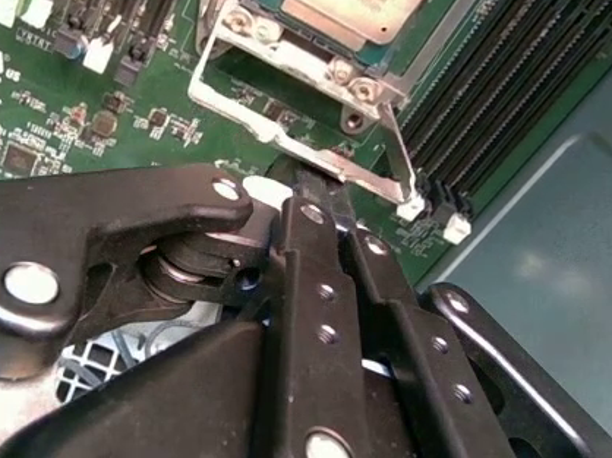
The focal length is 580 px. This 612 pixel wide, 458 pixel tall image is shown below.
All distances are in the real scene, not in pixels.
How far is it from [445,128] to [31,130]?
148 millimetres

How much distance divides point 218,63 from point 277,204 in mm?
81

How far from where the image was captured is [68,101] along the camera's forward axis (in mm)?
196

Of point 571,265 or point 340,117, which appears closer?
point 571,265

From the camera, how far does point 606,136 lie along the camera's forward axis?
0.189 metres

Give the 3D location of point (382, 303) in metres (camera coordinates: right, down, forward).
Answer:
(0.014, 0.013, 0.106)

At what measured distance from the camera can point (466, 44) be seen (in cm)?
18.9

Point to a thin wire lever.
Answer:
(396, 149)

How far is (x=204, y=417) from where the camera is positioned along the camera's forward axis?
0.067 metres

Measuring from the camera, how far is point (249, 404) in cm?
7.3

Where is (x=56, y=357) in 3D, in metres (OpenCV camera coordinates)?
(-0.031, 0.016, 0.070)

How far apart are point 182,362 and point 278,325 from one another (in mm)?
16

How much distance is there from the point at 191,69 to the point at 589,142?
0.133 m

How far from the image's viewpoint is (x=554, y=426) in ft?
0.331

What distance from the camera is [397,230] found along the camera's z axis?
23.2cm

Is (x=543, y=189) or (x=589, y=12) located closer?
(x=589, y=12)

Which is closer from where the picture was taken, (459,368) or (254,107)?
(459,368)

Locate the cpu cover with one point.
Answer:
(259, 128)

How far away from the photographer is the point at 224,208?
0.106 meters
